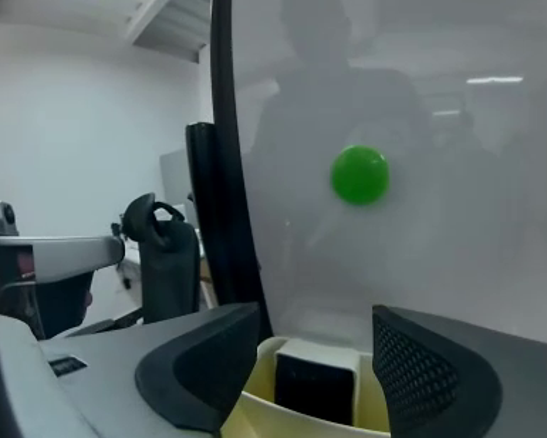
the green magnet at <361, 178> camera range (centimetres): 9
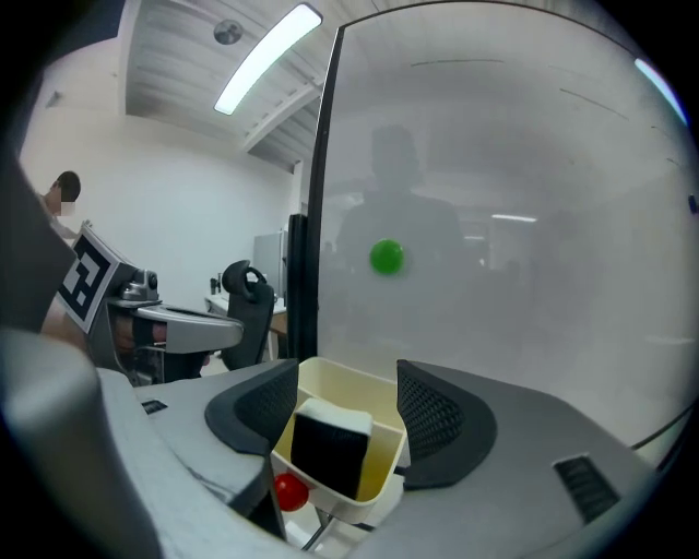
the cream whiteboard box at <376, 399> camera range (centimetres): 15
